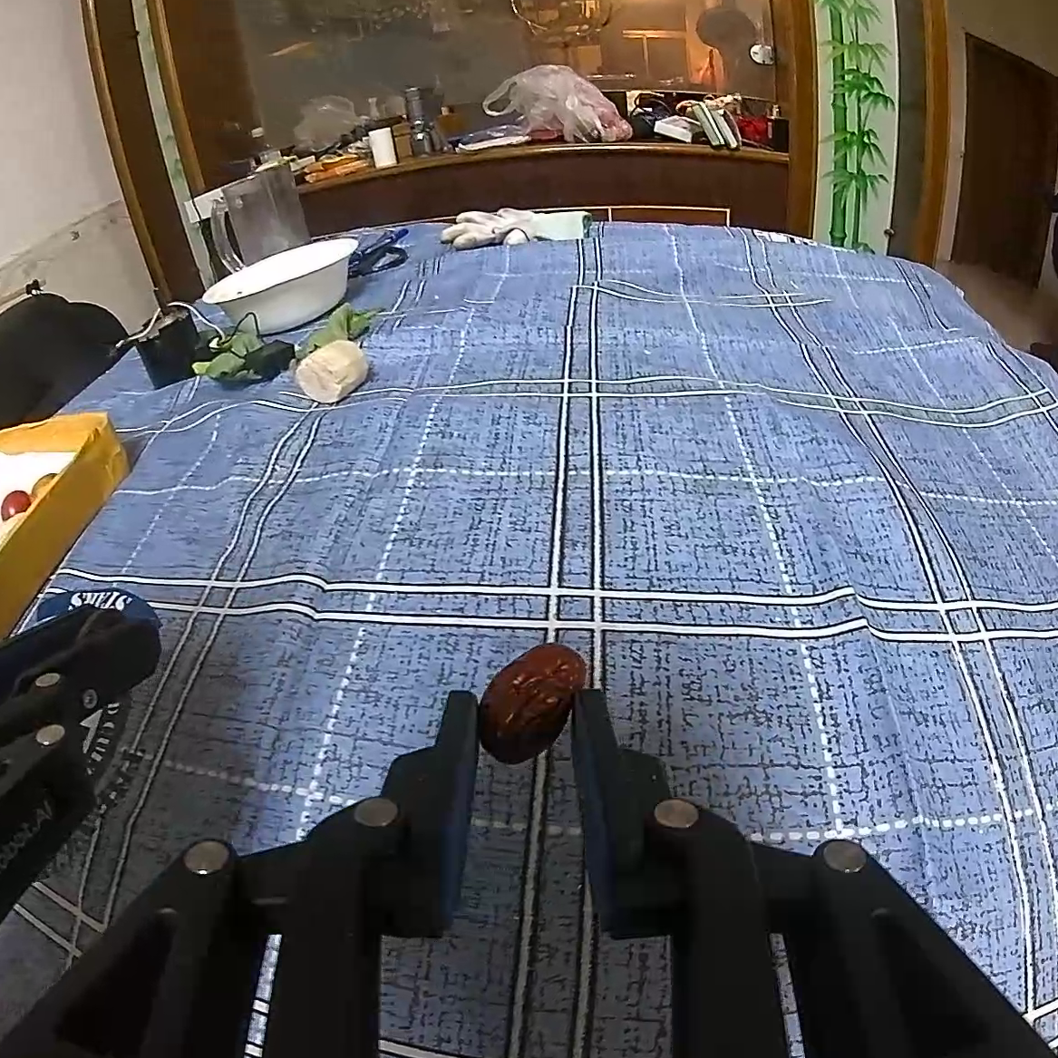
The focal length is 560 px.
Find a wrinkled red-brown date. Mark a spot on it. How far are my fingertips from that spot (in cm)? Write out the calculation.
Where the fingertips would meet: pixel (524, 722), depth ≈ 12.9 cm
Wrinkled red-brown date: pixel (529, 700), depth ≈ 10.8 cm
Forward = object depth − fingertip depth = 10.8 − 12.9 = -2.1 cm
Right of the fingertips ≈ 0.1 cm
Down from the fingertips ≈ -1.0 cm
Total distance = √(forward² + right² + down²) = √((-2.1)² + 0.1² + (-1.0)²) = 2.3 cm
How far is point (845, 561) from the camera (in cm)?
17.7
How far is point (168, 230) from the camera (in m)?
0.964
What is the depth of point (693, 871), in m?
0.062
